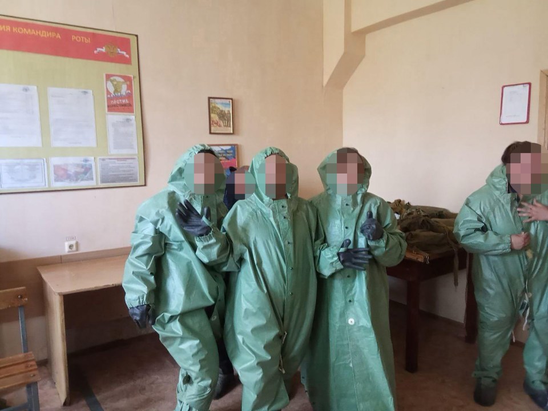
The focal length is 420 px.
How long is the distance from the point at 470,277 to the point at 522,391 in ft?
2.76

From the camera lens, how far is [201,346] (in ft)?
5.99

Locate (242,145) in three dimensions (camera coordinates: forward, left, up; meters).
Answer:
(3.57, 0.26, 0.51)

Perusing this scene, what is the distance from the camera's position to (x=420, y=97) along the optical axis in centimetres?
342

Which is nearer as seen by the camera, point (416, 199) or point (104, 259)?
point (104, 259)

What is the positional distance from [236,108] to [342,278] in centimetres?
203

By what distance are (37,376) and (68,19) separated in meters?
2.15

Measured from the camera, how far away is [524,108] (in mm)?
2789

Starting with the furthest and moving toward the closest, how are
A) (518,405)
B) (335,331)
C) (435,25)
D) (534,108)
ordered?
(435,25)
(534,108)
(518,405)
(335,331)

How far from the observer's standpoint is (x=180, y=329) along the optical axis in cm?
182

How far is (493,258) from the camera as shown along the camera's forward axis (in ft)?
7.28

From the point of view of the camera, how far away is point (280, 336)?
1848 millimetres

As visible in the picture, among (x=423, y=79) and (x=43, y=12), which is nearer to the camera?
(x=43, y=12)

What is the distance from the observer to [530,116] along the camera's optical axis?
9.09ft

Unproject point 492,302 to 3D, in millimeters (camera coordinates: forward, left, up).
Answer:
(2211, -1143, -505)

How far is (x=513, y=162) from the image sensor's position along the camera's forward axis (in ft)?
6.92

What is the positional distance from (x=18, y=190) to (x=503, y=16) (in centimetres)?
336

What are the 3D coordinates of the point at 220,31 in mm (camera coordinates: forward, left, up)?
(3350, 427, 1380)

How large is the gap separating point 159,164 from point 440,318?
2.50 metres

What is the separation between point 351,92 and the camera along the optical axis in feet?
13.3

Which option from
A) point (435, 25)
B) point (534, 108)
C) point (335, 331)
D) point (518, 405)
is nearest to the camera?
point (335, 331)

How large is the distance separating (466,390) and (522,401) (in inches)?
11.1

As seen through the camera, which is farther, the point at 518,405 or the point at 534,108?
the point at 534,108
